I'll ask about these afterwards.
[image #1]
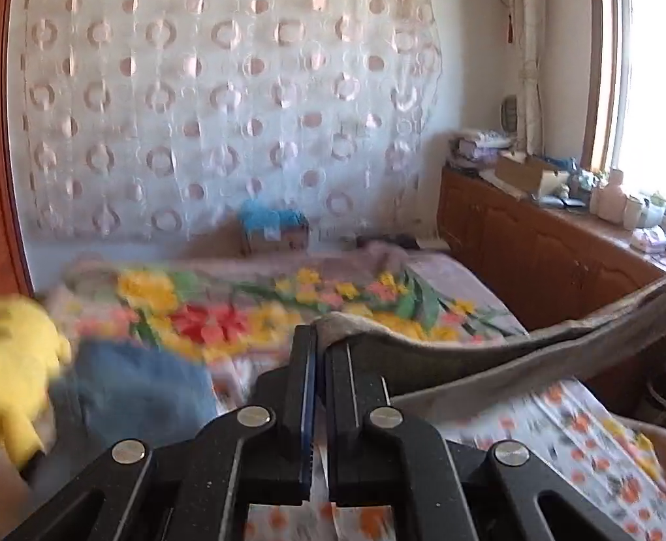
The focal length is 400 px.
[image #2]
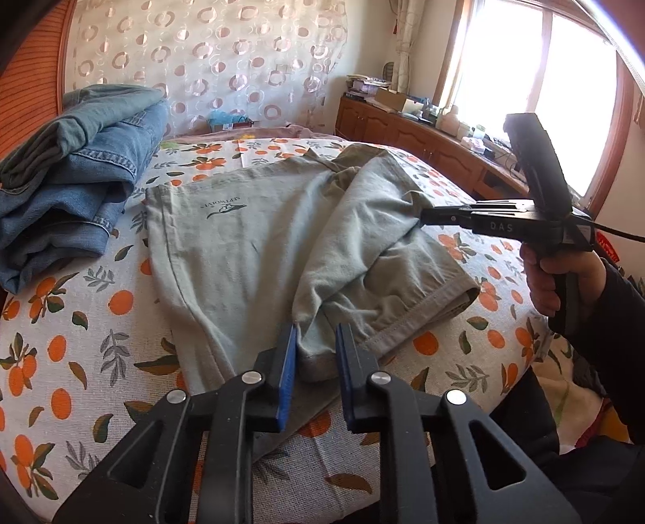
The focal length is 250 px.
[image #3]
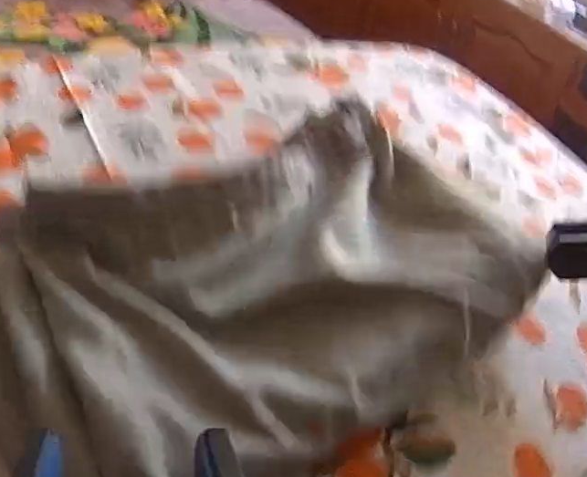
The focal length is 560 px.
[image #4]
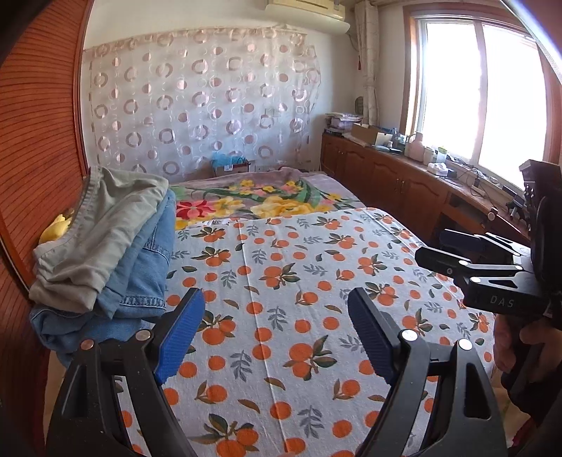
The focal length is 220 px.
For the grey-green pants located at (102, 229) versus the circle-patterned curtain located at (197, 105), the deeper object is the circle-patterned curtain.
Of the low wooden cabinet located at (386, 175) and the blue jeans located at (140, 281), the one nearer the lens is the blue jeans.
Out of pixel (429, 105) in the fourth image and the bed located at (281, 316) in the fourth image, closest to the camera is the bed located at (281, 316) in the fourth image.
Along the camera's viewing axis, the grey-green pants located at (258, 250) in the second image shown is 18 cm out.
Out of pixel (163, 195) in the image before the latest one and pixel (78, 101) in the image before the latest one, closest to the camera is pixel (163, 195) in the image before the latest one.
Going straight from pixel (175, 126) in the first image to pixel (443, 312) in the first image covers 148 cm.
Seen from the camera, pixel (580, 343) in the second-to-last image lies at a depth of 26 cm.
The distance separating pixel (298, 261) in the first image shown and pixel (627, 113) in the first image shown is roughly 173 cm.
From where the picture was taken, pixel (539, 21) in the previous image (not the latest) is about 128 cm away.
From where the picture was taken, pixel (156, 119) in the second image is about 19 cm away.
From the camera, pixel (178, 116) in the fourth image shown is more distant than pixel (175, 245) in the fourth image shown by 120 cm.
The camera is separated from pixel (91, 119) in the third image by 28 cm.
